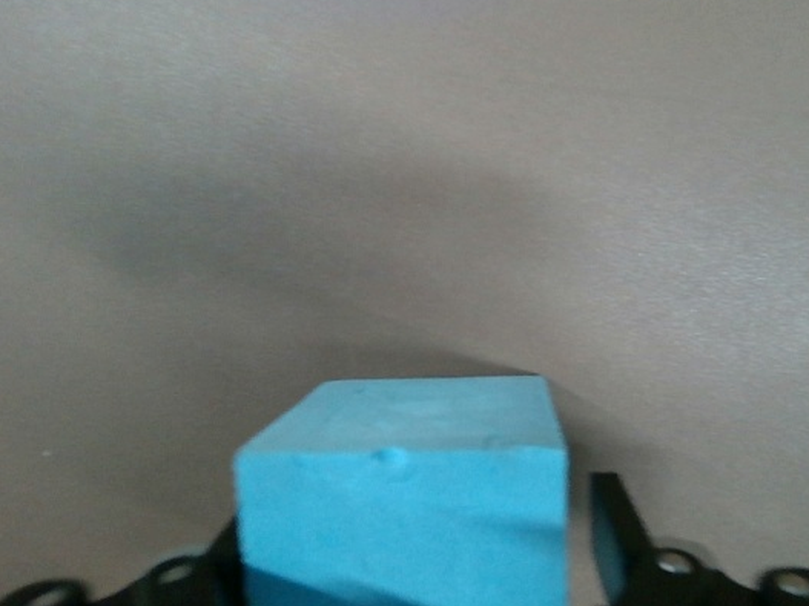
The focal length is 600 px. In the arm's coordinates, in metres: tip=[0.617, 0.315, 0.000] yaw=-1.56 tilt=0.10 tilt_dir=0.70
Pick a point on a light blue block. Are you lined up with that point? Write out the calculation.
Light blue block: at (402, 500)
Where the gripper would land: (443, 490)
Gap right in the image: about 0.000 m
Gap up in the image: about 0.022 m
Image right, in the arm's axes = (cos(yaw), sin(yaw)) = (cos(-1.56), sin(-1.56)) = (0.011, -1.000)
Image up, in the arm's axes = (-sin(yaw), cos(yaw)) = (1.000, 0.011)
Move = gap right * image right + gap up * image up = 0.000 * (0.011, -1.000) + 0.022 * (1.000, 0.011) = (0.022, 0.000) m
New position = tip + move = (0.617, 0.315) + (0.022, 0.000) = (0.639, 0.315) m
Length of the move = sqrt(0.022^2 + 0.000^2) = 0.022 m
Lined up (within 0.02 m)? 0.022 >= 0.02, so no
